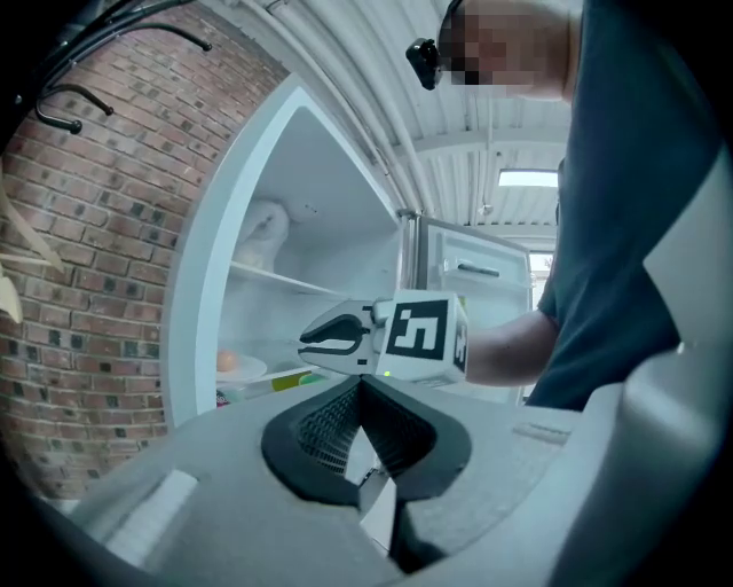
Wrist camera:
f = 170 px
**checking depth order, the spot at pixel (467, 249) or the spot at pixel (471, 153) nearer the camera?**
The spot at pixel (467, 249)

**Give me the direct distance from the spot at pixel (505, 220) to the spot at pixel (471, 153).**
1.816 m

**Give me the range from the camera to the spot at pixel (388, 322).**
0.153 m

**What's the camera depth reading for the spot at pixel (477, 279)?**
0.440 m

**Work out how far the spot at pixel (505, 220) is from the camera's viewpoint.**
2.635 m

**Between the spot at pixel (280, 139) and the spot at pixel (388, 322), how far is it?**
0.336 m

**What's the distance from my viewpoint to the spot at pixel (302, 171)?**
0.299 m

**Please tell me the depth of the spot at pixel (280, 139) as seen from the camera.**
0.217 m

